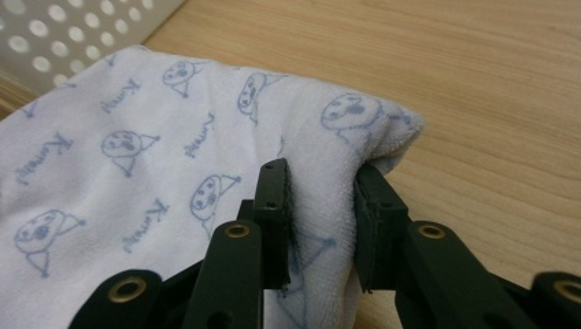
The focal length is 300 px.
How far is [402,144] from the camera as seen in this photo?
0.315ft

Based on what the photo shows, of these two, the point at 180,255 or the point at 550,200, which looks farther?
the point at 550,200

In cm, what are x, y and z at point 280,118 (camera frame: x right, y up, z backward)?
(-0.4, 1.8, -11.6)

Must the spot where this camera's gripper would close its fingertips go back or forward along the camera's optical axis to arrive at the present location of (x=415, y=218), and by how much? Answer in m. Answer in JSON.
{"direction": "forward", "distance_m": 0.021}

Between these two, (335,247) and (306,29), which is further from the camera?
(306,29)

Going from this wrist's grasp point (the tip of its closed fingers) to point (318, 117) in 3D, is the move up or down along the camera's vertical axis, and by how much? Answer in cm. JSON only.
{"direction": "up", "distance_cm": 2.1}

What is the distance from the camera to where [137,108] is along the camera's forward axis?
0.160 meters

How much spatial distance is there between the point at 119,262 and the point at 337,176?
8.6 cm

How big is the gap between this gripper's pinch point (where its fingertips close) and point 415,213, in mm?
55

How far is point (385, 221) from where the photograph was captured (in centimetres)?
7.0

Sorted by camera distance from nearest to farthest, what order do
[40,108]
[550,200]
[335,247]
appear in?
[335,247] < [550,200] < [40,108]

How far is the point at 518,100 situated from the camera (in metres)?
0.152

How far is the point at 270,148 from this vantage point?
113 mm

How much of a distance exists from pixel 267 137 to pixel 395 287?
0.227ft

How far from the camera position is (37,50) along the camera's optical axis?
188 mm

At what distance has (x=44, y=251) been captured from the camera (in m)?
0.109

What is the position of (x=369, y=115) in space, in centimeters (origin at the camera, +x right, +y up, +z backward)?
(2.4, 1.4, -8.9)

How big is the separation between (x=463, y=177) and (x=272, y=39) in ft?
0.509

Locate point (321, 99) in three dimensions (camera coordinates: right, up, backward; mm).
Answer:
(10, 22, -99)

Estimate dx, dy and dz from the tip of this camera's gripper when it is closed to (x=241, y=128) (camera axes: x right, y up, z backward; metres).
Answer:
(-0.030, 0.022, -0.019)

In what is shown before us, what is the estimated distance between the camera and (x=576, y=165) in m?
0.131

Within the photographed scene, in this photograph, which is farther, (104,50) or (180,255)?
(104,50)

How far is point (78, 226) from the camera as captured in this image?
114mm

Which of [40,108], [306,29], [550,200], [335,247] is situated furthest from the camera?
[306,29]

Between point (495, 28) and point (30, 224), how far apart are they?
0.847 ft

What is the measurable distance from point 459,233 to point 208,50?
20.0cm

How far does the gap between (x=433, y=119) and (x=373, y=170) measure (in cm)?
8.8
